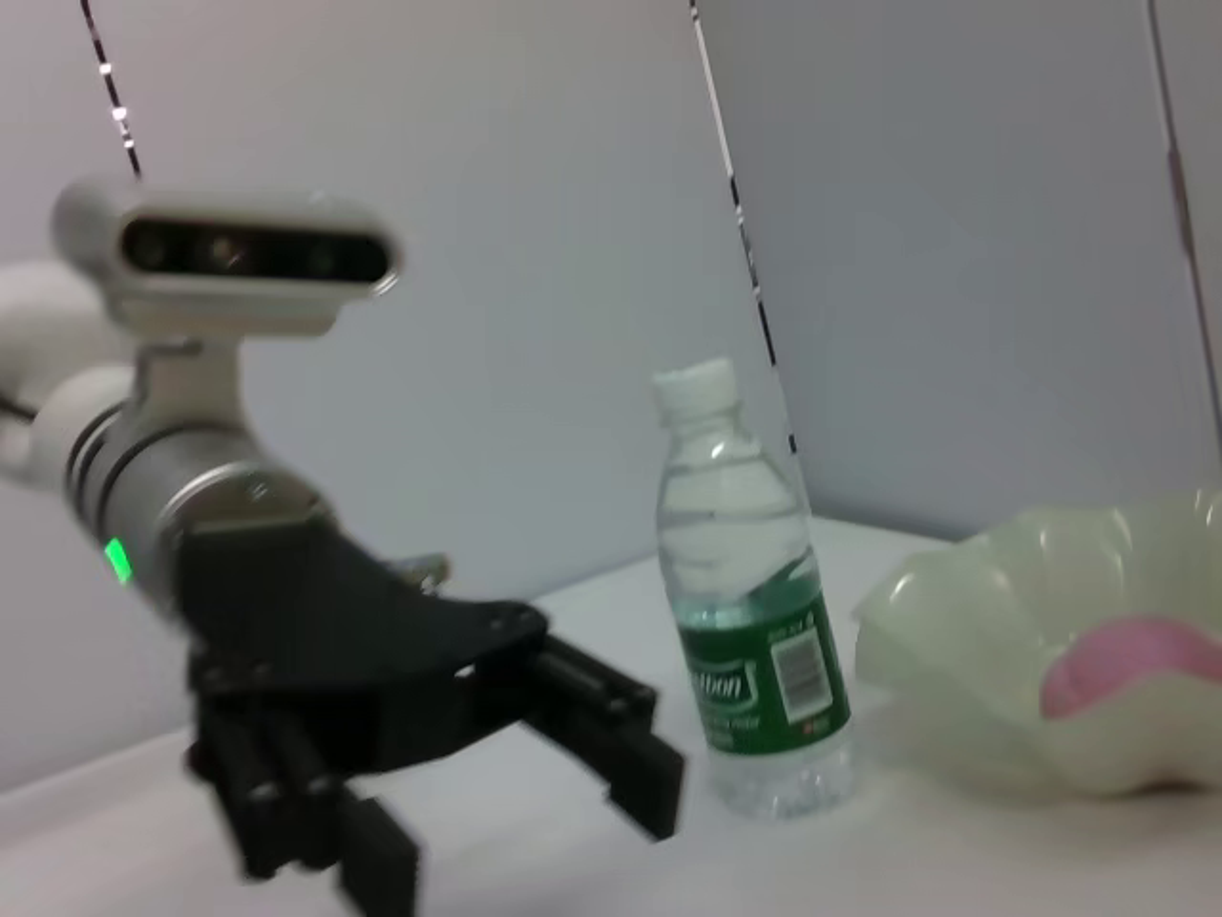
How wide should I open the fingers to get around the bottle? 56 mm.
Longest visible extent of the bottle? 177 mm.
